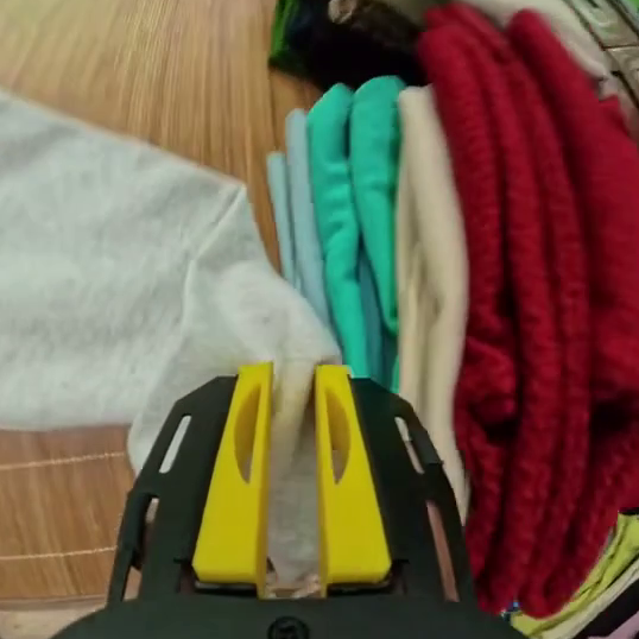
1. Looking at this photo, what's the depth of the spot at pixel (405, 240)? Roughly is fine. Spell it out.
Nineteen centimetres.
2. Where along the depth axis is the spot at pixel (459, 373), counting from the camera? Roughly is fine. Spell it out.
Fourteen centimetres.
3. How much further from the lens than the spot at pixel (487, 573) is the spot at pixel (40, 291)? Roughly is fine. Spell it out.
Eight centimetres.
